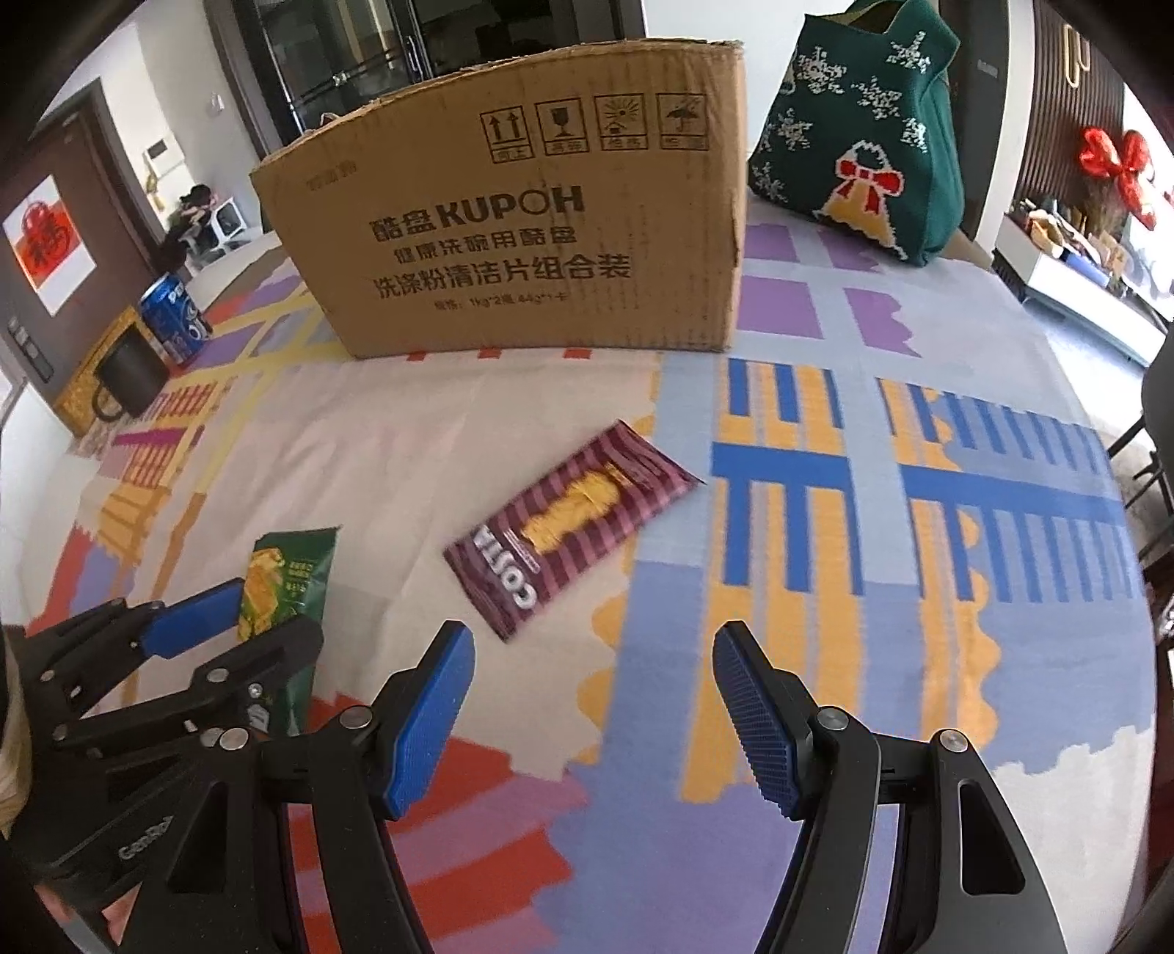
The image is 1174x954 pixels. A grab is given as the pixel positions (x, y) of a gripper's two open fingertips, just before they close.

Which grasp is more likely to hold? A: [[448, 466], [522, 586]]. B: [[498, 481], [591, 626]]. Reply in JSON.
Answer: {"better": "B", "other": "finger_hits_object"}

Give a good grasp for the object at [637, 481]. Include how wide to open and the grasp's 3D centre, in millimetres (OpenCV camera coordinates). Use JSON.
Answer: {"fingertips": [[495, 481], [614, 611]], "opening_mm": 75, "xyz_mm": [-17, 13, 168]}

